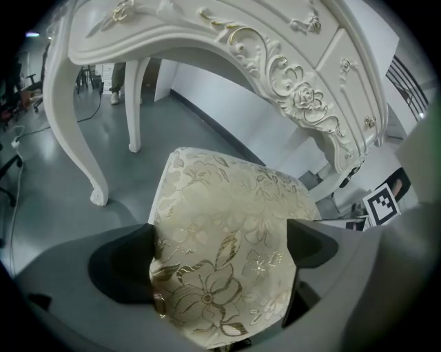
farther from lens, the point at <140, 192> or the point at <293, 96>: point at <140, 192>
camera-to-point at <139, 98> distance (inches): 13.5
the point at <207, 128> depth from viewpoint (inches): 43.2
more remote of the point at <194, 106> and the point at <218, 141>: point at <194, 106>
depth to the point at <164, 84> (inches): 43.1
the point at <164, 84> ↔ the point at <194, 106> distance (inches): 23.7
